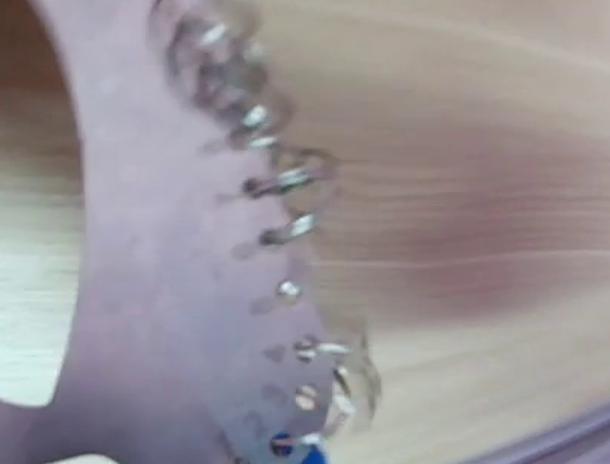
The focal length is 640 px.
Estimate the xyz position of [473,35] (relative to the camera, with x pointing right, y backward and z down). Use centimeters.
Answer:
(6.5, -22.5, -7.3)

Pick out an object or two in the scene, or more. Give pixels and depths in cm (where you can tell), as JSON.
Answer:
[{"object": "keyring", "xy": [133, 204]}, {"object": "counter", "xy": [526, 53], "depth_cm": 24.5}]

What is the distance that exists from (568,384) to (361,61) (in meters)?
0.242

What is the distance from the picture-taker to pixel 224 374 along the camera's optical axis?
0.103 m

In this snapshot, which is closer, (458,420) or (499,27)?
(499,27)

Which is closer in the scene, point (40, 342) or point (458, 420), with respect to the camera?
point (40, 342)

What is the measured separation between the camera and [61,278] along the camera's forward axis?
163mm

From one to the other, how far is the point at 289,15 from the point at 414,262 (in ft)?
0.339

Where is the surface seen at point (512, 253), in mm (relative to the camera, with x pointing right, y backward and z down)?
(93, -270, 9)

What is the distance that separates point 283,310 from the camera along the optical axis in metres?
0.104

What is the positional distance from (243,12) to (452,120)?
94 millimetres

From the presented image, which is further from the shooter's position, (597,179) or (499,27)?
(597,179)

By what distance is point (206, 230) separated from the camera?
102mm

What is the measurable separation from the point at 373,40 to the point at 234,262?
0.405 ft

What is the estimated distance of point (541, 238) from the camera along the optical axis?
0.281 metres

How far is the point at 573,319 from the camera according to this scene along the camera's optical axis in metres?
0.320

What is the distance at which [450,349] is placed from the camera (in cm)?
26.3

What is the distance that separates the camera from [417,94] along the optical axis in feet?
0.709
